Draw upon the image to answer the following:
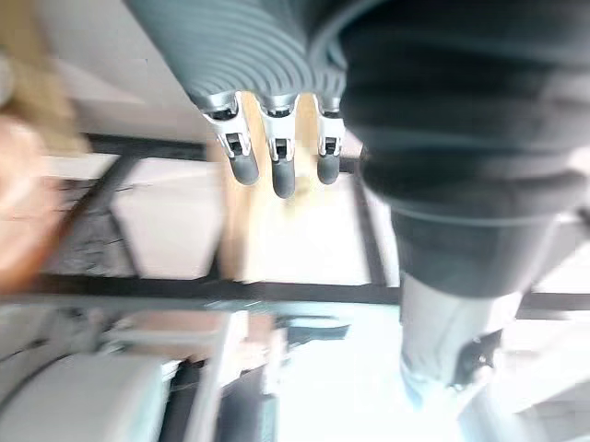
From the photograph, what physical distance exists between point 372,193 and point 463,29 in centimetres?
3.2

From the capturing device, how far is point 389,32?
0.153ft

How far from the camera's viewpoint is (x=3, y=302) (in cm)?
21.2

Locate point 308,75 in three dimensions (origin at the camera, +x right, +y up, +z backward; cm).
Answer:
(0.1, 3.5, -6.4)

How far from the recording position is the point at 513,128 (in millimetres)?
45

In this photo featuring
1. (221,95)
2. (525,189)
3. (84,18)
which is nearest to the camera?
(525,189)

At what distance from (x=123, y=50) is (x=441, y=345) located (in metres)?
0.397

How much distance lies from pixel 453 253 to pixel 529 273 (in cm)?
1.5

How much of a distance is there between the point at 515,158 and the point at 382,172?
0.023 meters

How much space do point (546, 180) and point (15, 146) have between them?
44.3 centimetres

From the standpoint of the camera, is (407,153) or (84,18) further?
(84,18)

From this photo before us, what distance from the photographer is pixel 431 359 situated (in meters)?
0.071

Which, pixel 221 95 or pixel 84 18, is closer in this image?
pixel 221 95

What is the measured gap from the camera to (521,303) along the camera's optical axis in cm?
29.1

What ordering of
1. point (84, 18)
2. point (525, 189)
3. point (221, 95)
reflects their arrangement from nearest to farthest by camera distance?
point (525, 189) → point (221, 95) → point (84, 18)

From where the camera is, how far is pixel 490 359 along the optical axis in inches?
2.42

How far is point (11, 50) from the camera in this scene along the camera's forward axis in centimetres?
29.1

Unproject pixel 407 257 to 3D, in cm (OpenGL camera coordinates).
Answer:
(2.3, -0.6, -6.2)

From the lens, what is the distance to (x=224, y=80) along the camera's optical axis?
0.070 metres

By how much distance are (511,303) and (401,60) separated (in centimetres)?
5.3

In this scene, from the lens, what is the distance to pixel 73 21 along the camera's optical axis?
0.925 ft

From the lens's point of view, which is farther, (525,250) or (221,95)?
(221,95)

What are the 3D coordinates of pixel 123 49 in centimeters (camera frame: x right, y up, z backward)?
(-19.5, 19.5, -30.3)
